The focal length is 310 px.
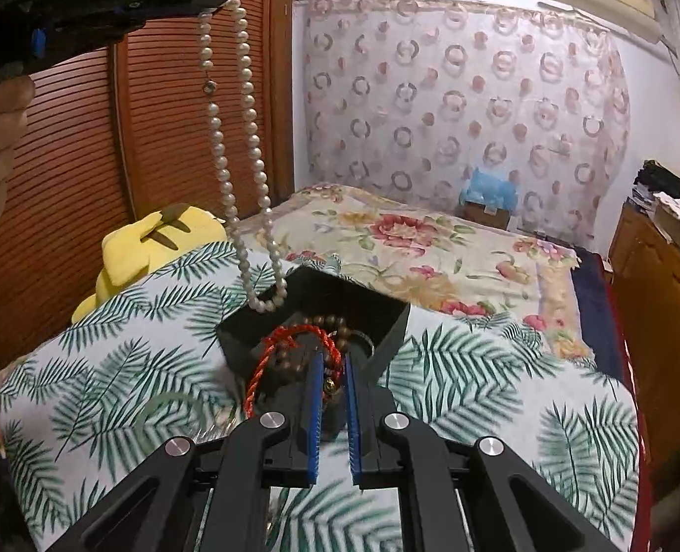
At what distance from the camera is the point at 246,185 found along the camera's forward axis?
4.142 ft

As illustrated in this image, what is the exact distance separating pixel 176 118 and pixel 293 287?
89.8 cm

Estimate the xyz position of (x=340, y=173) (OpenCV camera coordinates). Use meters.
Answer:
(0.006, -0.791, 2.256)

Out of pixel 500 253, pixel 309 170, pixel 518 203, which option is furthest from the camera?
pixel 309 170

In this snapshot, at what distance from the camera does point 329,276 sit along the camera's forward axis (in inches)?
12.42

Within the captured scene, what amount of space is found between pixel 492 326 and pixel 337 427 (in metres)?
0.577

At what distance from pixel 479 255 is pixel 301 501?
1.074 metres

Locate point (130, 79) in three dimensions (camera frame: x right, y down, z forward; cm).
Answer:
(-62.3, -59.9, 60.7)

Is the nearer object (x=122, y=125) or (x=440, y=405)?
(x=440, y=405)

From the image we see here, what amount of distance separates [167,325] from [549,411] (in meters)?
0.431

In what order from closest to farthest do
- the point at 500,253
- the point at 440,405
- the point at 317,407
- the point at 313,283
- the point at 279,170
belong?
the point at 317,407
the point at 440,405
the point at 313,283
the point at 500,253
the point at 279,170

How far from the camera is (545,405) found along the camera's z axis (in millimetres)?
228

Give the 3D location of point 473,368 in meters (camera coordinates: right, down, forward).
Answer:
(0.135, 0.091, 0.276)

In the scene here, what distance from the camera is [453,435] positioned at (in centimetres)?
21.6

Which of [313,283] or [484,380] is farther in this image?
[313,283]

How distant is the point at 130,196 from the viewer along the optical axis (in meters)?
0.779

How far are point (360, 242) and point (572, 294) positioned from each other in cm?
81.3

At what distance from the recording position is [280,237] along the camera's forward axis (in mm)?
1066

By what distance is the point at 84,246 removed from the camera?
686 mm

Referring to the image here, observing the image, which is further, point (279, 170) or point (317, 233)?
point (279, 170)

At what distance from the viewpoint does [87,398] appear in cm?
22.1

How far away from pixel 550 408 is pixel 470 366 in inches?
3.90

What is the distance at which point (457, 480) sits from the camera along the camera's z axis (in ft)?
0.206
